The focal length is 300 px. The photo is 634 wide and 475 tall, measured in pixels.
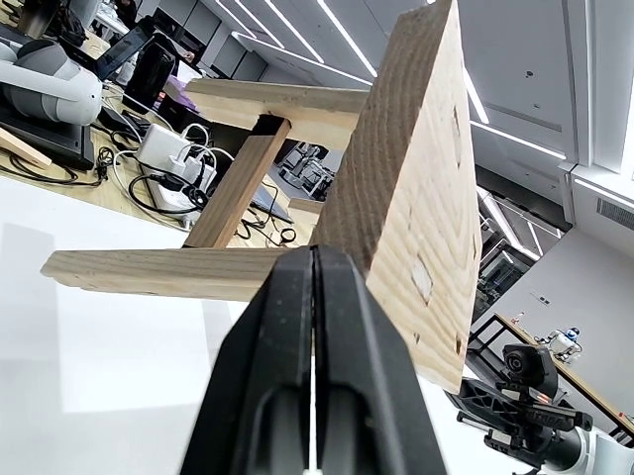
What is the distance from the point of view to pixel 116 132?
643mm

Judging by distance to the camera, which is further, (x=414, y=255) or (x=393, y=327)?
(x=414, y=255)

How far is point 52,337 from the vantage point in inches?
9.20

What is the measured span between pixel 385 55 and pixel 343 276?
0.13m

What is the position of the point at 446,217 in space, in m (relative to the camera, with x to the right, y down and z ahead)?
(0.074, -0.016, 0.170)

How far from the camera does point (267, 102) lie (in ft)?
0.65

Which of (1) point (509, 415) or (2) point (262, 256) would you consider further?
(1) point (509, 415)

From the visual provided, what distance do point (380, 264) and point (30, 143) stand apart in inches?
21.26

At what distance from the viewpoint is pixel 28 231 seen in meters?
0.30

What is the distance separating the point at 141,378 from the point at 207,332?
95mm

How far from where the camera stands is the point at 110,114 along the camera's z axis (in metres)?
0.68

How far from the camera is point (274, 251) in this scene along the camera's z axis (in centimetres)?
12.3

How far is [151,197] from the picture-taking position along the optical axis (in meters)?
0.52

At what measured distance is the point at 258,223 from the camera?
2.577 feet

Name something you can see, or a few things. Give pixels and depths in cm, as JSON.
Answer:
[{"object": "crossbar", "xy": [234, 182], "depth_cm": 19.9}]

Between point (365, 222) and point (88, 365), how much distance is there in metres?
0.26

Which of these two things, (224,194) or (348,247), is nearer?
(348,247)

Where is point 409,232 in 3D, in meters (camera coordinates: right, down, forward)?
(0.039, -0.005, 0.124)
